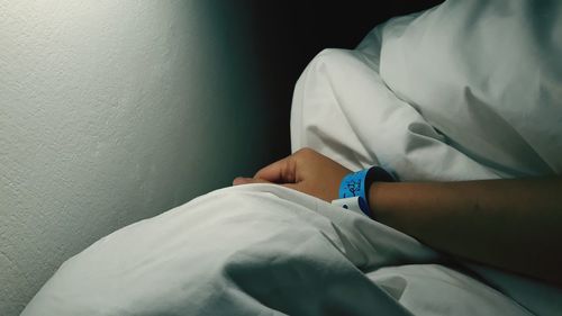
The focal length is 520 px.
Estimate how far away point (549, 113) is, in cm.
49.1
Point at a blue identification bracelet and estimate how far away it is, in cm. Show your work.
Position in the image: (361, 188)
Opposite edges: (340, 205), (383, 169)
Apparent span = √((383 − 340)² + (205 − 169)²) = 56 px
True span ≈ 6.3 cm
Distance from the camera = focal length × true span ÷ apparent span = 520 × 6.3 ÷ 56 = 58.5 cm
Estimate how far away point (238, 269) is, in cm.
40.6
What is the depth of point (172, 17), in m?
0.649
